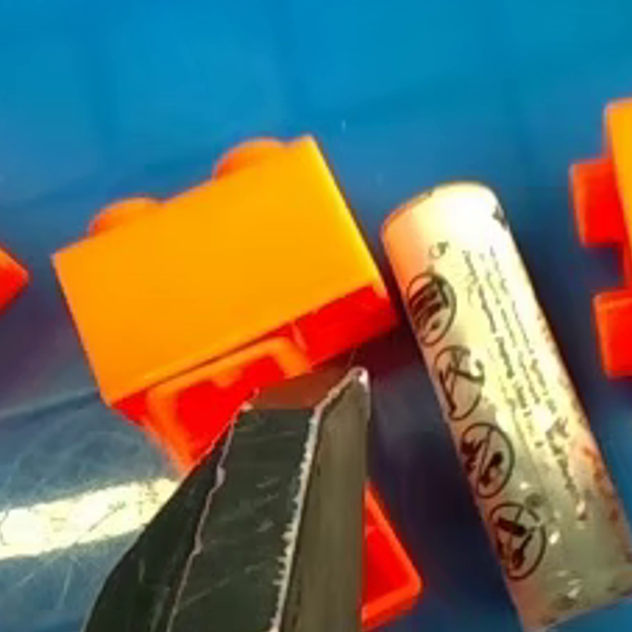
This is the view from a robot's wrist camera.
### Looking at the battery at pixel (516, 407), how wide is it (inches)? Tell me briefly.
The span of the battery at pixel (516, 407) from edge to edge is 0.5in.

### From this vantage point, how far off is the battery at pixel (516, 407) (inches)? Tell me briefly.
The camera is separated from the battery at pixel (516, 407) by 4.2in.

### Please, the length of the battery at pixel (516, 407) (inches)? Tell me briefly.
The longest visible dimension of the battery at pixel (516, 407) is 1.8in.

